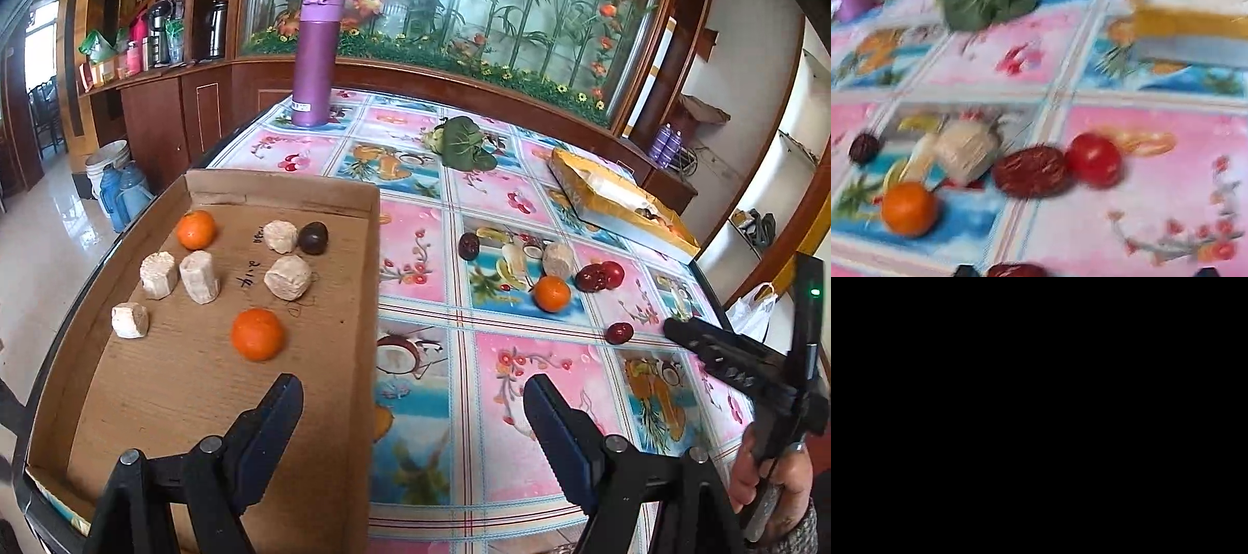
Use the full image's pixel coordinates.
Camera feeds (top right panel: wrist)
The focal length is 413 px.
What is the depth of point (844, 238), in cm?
22.5
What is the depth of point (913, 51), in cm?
38.2
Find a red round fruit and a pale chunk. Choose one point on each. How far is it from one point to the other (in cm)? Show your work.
Red round fruit: at (1094, 159), depth ~ 21.9 cm
Pale chunk: at (967, 153), depth ~ 22.8 cm
Offset across the image ~ 7.2 cm
Depth offset = 22.8 - 21.9 = 0.9 cm
Distance = sqrt(offset across the image**2 + depth offset**2) = sqrt(7.2**2 + 0.9**2) = 7.3 cm
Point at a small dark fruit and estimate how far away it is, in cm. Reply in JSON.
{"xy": [864, 147], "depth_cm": 26.5}
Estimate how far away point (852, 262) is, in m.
0.21
